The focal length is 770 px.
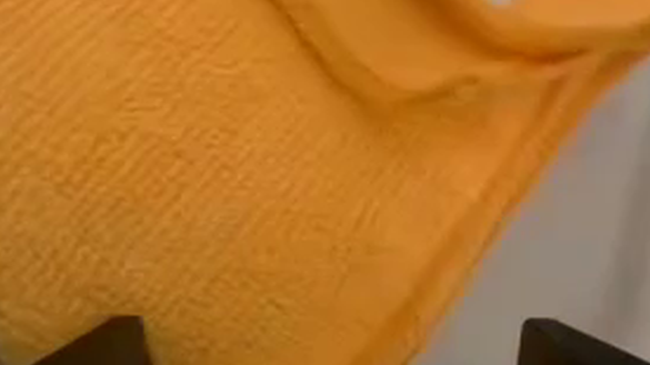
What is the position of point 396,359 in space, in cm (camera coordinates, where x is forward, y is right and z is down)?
(11.7, 1.1, 2.7)

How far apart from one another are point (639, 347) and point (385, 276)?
0.057 m

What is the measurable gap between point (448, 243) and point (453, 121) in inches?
0.83

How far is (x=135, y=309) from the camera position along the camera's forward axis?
10.3 centimetres

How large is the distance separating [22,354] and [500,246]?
0.267 ft

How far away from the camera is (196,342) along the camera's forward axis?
0.347 feet

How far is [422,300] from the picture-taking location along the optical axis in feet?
0.400

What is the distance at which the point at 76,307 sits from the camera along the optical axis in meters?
0.100

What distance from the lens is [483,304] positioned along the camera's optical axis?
0.131 meters

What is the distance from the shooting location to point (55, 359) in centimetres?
8.5

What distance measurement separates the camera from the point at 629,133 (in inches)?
6.24

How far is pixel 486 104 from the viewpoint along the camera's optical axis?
0.444 ft

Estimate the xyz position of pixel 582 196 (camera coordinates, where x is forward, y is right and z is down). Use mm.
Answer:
(148, 48, 3)

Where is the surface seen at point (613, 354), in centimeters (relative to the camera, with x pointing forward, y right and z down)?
(9.4, 3.5, 2.1)

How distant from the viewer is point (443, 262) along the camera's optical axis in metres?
0.125
